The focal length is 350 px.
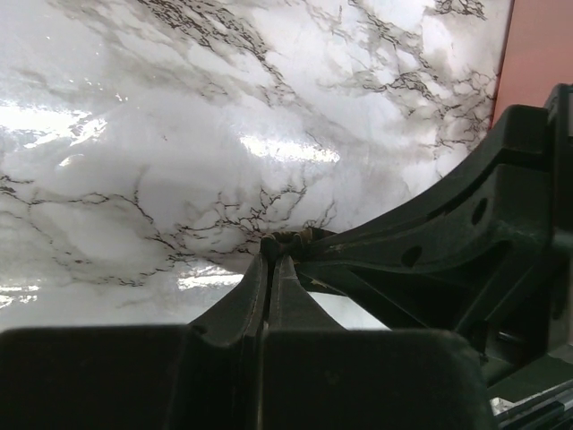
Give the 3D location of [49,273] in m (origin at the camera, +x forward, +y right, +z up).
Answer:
(0.151, -0.104, -0.024)

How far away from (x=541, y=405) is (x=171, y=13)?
0.577 meters

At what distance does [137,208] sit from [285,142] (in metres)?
0.087

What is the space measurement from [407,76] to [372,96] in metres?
0.037

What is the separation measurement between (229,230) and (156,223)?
1.52 inches

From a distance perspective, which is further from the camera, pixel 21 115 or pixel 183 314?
pixel 183 314

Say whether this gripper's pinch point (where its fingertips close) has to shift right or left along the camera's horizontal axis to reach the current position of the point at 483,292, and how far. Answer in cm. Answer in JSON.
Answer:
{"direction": "right", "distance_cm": 6.2}

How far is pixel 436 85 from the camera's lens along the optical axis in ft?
0.855

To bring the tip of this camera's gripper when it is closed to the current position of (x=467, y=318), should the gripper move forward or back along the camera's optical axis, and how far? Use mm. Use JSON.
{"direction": "back", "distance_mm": 36}

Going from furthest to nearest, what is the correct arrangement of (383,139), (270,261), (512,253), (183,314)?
1. (383,139)
2. (183,314)
3. (270,261)
4. (512,253)

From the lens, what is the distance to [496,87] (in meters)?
0.301

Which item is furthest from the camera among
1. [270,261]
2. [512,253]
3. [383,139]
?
[383,139]

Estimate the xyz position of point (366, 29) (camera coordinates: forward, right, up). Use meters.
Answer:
(0.221, 0.049, 0.120)

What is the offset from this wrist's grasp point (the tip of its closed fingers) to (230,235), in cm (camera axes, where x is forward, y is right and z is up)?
(4.3, -2.6, 1.0)

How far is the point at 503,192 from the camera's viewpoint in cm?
8.4

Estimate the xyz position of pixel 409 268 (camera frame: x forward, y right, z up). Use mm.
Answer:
(117, 40, -16)

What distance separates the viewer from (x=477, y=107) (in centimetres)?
29.0

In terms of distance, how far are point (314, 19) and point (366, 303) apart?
0.525 ft

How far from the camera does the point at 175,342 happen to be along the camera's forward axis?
35 mm

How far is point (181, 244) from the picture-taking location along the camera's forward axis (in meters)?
0.179

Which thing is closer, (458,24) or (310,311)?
(310,311)

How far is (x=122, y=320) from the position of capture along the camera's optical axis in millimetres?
169

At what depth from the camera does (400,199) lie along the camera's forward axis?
0.257 metres

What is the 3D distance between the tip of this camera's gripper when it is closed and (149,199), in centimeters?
6.9

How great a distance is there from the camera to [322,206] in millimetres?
221

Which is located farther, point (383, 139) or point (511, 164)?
point (383, 139)

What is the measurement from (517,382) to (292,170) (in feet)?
0.472
